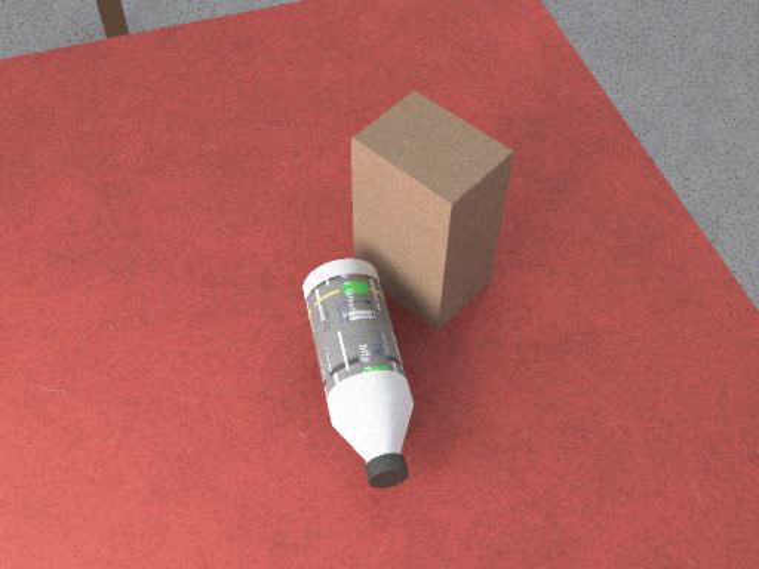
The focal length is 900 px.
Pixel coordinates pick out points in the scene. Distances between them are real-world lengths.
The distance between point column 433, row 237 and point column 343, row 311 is 9 centimetres.
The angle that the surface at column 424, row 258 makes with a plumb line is 0 deg.
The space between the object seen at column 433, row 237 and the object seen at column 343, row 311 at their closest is 1 centimetre.
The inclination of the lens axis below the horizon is 54 deg.
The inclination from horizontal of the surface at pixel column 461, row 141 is 0 deg.
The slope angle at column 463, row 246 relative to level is 90 deg.
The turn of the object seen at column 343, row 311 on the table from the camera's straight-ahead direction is 13 deg.
